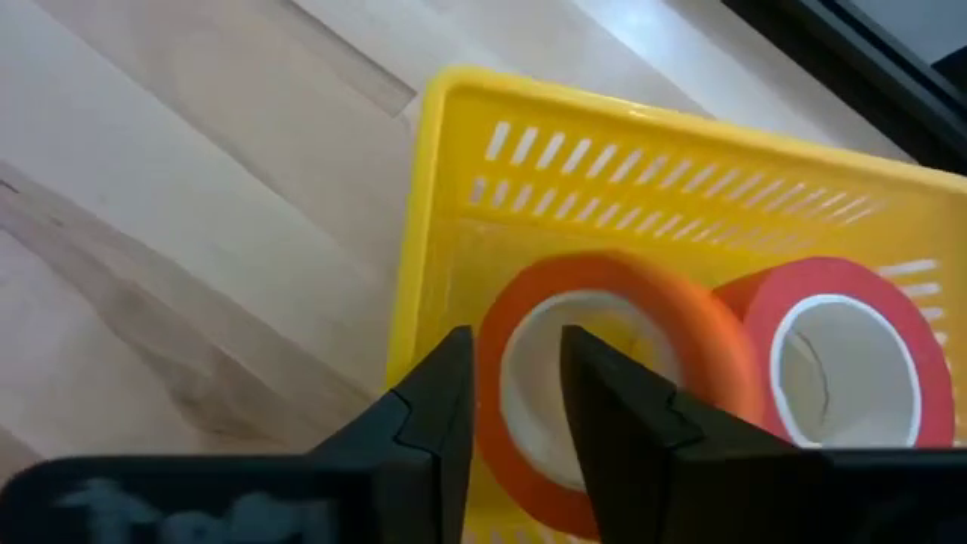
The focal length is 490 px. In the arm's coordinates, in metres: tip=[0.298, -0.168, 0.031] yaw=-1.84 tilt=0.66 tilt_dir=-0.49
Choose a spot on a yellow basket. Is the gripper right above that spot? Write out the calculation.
Yellow basket: pixel (452, 197)
Where the gripper would land: (521, 360)
Error right in the picture: about -0.015 m
Error up in the picture: about 0.050 m
Picture right, in the arm's axes = (cos(yaw), sin(yaw)) = (cos(-1.84), sin(-1.84)) = (-0.266, -0.964)
Picture up, in the arm's axes = (-sin(yaw), cos(yaw)) = (0.964, -0.266)
Move = error right * picture right + error up * picture up = -0.015 * (-0.266, -0.964) + 0.050 * (0.964, -0.266) = (0.052, 0.001) m
Goal = tip + move = (0.298, -0.168) + (0.052, 0.001) = (0.350, -0.167) m
Distance to move = sqrt(0.052^2 + 0.001^2) = 0.052 m
Lined up (within 0.02 m)? 0.052 >= 0.02, so no
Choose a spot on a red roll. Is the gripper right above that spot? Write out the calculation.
Red roll: pixel (824, 355)
Where the gripper would land: (521, 360)
Error right in the picture: about 0.084 m
Error up in the picture: about 0.003 m
Picture right, in the arm's axes = (cos(yaw), sin(yaw)) = (cos(-1.84), sin(-1.84)) = (-0.266, -0.964)
Picture up, in the arm's axes = (-sin(yaw), cos(yaw)) = (0.964, -0.266)
Move = error right * picture right + error up * picture up = 0.084 * (-0.266, -0.964) + 0.003 * (0.964, -0.266) = (-0.019, -0.082) m
Goal = tip + move = (0.298, -0.168) + (-0.019, -0.082) = (0.279, -0.250) m
Distance to move = sqrt((-0.019)^2 + (-0.082)^2) = 0.084 m
Lined up (within 0.02 m)? 0.084 >= 0.02, so no
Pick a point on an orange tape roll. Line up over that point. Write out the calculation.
Orange tape roll: pixel (698, 340)
Where the gripper would land: (521, 360)
Error right in the picture: about 0.035 m
Error up in the picture: about 0.002 m
Picture right, in the arm's axes = (cos(yaw), sin(yaw)) = (cos(-1.84), sin(-1.84)) = (-0.266, -0.964)
Picture up, in the arm's axes = (-sin(yaw), cos(yaw)) = (0.964, -0.266)
Move = error right * picture right + error up * picture up = 0.035 * (-0.266, -0.964) + 0.002 * (0.964, -0.266) = (-0.007, -0.034) m
Goal = tip + move = (0.298, -0.168) + (-0.007, -0.034) = (0.291, -0.202) m
Distance to move = sqrt((-0.007)^2 + (-0.034)^2) = 0.035 m
Lined up already (within 0.02 m)? 0.035 >= 0.02, so no
